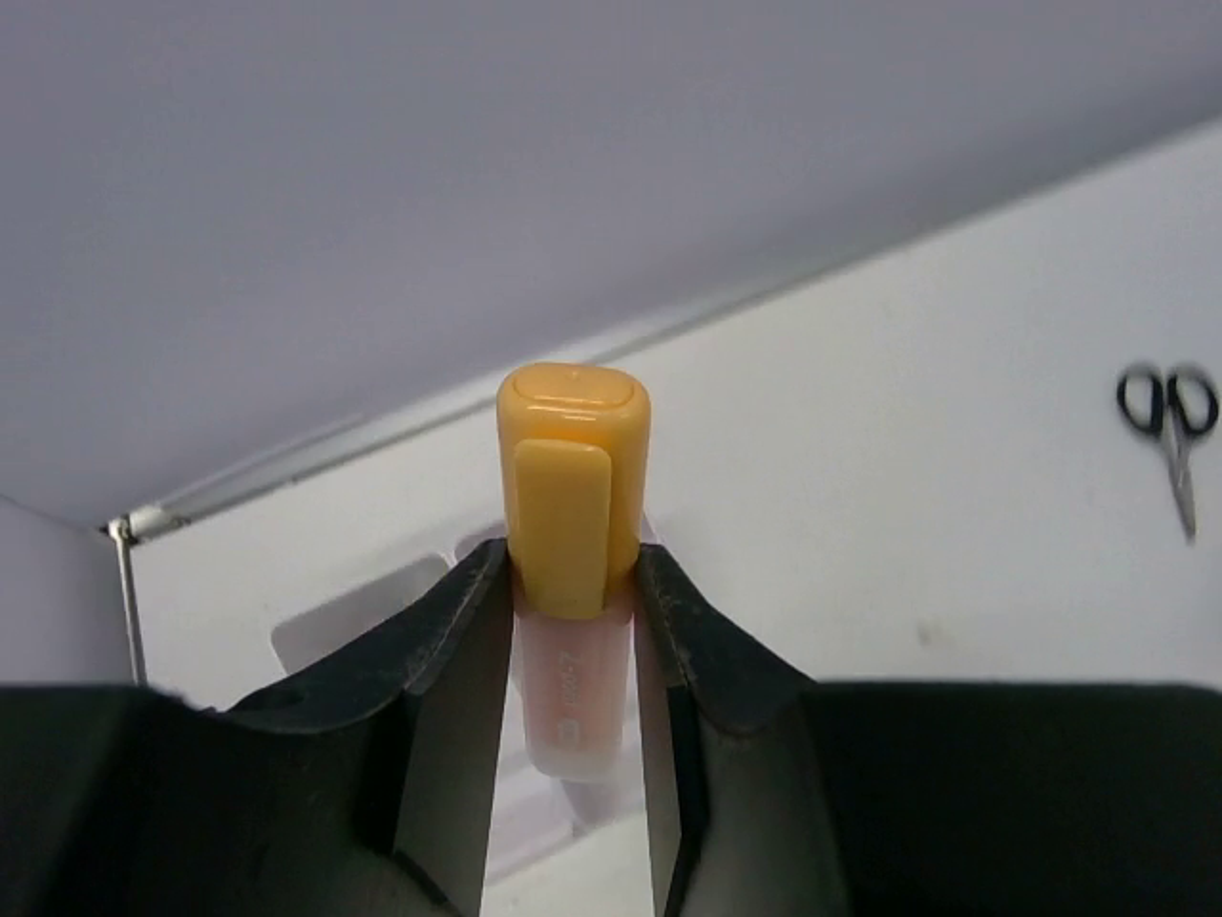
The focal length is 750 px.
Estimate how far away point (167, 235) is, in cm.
35.3
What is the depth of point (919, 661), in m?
0.446
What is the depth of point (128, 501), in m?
0.536
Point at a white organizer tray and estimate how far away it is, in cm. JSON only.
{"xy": [354, 608], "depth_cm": 37.4}
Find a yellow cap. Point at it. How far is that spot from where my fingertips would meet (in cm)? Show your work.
Where the fingertips would meet: pixel (575, 556), depth ~ 14.9 cm
Yellow cap: pixel (571, 503), depth ~ 11.8 cm
Ahead = object depth - fingertip depth = 11.8 - 14.9 = -3.1 cm
Right of the fingertips ~ 0.1 cm
Down from the fingertips ~ -1.2 cm
Distance = sqrt(ahead**2 + right**2 + down**2) = sqrt((-3.1)**2 + 0.1**2 + (-1.2)**2) = 3.3 cm
